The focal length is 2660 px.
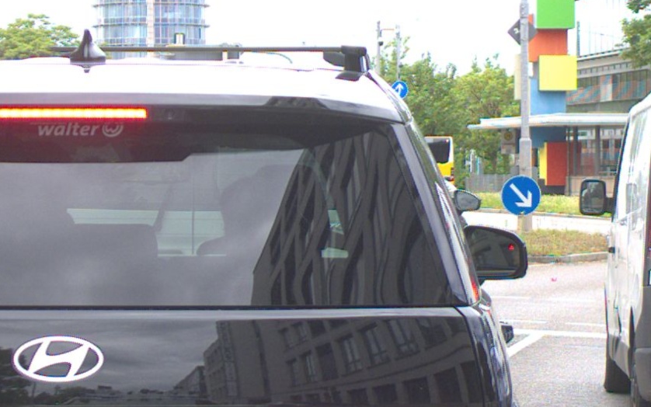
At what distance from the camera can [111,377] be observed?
480 centimetres

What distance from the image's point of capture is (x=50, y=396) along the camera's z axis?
4.84m

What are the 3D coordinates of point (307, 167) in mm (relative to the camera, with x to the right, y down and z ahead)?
(-35, -67, 4991)

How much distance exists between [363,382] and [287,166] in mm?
437

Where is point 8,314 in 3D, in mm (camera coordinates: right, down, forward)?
(-585, 205, 4905)

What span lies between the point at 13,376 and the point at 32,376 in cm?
4

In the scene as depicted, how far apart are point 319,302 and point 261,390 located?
20 cm

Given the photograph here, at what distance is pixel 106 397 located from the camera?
15.7ft

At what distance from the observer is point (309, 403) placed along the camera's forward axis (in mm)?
4913

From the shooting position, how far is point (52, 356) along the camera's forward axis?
4.86 meters

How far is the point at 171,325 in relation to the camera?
4.90m

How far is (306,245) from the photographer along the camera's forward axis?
501 cm

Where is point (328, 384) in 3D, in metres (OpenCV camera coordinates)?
(0.00, 0.33, 4.90)

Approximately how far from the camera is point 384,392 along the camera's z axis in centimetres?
504

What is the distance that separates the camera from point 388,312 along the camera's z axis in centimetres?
488
